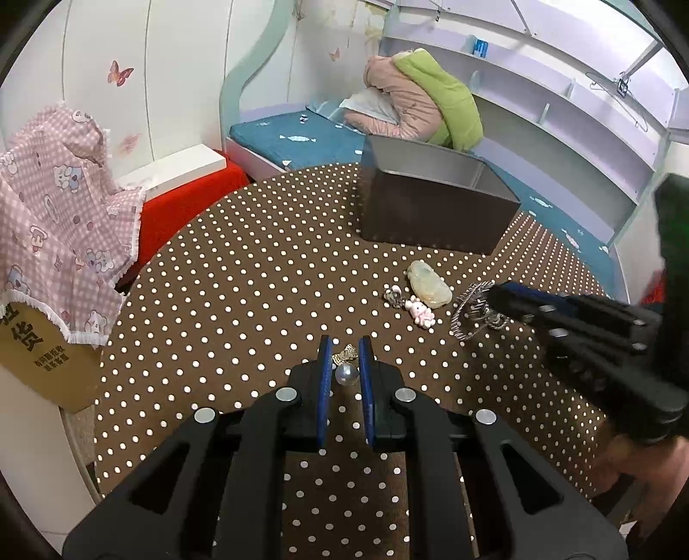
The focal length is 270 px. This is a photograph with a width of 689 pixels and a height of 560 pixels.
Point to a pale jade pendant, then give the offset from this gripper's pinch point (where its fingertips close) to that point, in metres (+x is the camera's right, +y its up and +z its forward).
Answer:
(428, 282), offset (0.064, 0.031, 0.066)

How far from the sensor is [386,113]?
113.3cm

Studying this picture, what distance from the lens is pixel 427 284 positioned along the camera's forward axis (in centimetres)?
19.5

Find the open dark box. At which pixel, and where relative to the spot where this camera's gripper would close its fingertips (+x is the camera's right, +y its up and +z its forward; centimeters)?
(431, 216), offset (7.3, 8.7, 8.1)

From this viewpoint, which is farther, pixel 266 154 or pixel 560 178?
pixel 560 178

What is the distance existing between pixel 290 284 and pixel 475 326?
0.144 m

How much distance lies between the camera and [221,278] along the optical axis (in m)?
0.181

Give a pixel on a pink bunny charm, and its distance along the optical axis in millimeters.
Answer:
(420, 312), 181 millimeters

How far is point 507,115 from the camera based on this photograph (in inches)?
44.27

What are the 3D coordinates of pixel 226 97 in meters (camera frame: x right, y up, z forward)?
(-0.586, 0.891, 0.986)

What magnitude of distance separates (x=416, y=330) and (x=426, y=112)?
3.925ft

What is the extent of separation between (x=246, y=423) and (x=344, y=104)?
57.90 inches

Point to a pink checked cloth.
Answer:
[51,216]

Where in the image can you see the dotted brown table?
(240,302)

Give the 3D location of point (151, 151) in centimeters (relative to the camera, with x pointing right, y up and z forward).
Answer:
(-91.5, 59.5, 89.7)

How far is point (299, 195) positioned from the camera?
0.267 meters

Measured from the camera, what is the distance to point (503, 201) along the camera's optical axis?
197mm

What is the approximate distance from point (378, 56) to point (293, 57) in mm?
467

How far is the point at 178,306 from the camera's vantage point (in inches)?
6.24

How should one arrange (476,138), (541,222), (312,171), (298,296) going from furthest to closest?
(476,138) → (541,222) → (312,171) → (298,296)

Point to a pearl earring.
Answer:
[346,374]

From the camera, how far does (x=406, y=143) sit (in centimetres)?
24.7

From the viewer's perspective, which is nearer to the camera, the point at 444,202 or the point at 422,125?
the point at 444,202
